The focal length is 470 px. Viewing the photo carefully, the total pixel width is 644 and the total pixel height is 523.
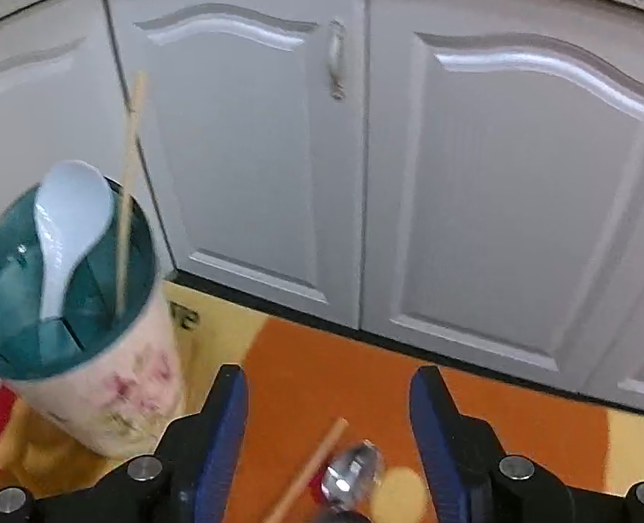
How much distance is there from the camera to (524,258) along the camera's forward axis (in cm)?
63.4

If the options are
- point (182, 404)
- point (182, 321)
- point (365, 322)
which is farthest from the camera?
point (365, 322)

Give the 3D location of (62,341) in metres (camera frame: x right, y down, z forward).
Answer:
(-0.143, 0.044, 0.225)

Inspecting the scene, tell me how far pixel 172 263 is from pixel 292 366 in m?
0.786

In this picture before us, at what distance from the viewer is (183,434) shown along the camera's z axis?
0.294ft

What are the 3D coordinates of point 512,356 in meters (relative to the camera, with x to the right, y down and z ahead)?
(0.339, 0.169, 0.768)

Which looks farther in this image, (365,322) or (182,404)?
(365,322)

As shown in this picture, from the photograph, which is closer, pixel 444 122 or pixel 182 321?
pixel 182 321

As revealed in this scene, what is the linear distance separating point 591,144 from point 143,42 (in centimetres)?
67.4

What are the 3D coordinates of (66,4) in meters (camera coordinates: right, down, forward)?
(-0.391, -0.395, 0.558)

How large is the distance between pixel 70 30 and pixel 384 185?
55.0 centimetres

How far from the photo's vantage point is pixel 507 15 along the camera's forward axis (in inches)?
16.99

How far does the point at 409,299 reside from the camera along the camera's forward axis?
797 millimetres

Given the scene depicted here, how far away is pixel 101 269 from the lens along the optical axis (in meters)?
0.267

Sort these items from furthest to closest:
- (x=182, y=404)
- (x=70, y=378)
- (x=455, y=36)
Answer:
1. (x=455, y=36)
2. (x=182, y=404)
3. (x=70, y=378)

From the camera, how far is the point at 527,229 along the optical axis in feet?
1.966

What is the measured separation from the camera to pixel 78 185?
0.783 ft

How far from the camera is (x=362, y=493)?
241mm

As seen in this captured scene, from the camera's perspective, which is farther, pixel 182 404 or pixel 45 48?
pixel 45 48

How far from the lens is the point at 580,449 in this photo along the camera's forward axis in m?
0.254

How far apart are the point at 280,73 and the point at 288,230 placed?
0.291 m

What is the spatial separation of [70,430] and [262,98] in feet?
1.767

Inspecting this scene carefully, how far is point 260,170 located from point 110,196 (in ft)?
1.693
